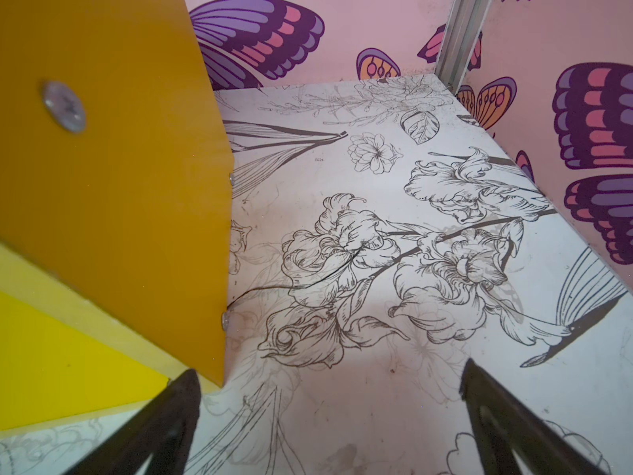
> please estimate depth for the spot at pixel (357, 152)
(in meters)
The z-distance from the camera to the spot at pixel (357, 152) is 0.278 meters.
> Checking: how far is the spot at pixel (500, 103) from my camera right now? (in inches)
Looking through the camera, the spot at pixel (500, 103) is about 13.4 inches away.
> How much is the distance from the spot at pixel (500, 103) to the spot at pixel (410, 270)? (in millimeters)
The estimated distance from the spot at pixel (410, 270) to the spot at pixel (500, 103) is 295 millimeters.
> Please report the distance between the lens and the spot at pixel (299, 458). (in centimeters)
The spot at pixel (299, 458) sits 13.8 centimeters from the camera.
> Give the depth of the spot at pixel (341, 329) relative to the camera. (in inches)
From the lens, the spot at pixel (341, 329) is about 6.8 inches away.
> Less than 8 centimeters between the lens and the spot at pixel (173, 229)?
No
